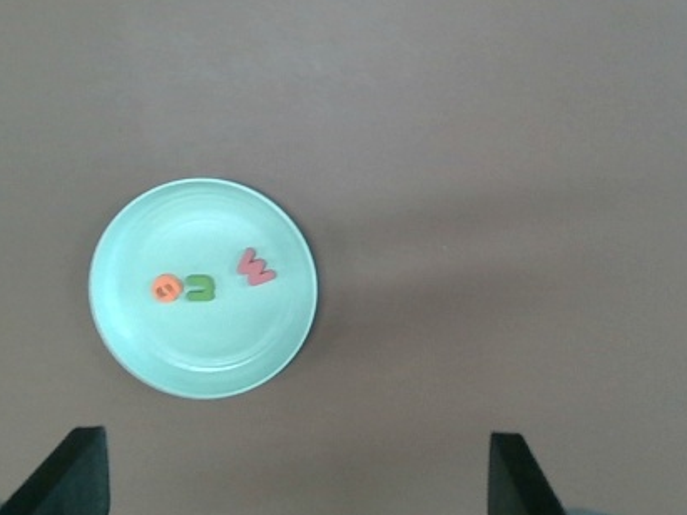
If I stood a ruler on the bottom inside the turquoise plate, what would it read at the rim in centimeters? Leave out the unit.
2.0

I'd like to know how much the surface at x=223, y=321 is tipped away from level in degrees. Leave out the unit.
2

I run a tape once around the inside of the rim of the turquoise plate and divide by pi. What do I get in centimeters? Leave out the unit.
18.6

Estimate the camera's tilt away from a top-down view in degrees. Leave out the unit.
11

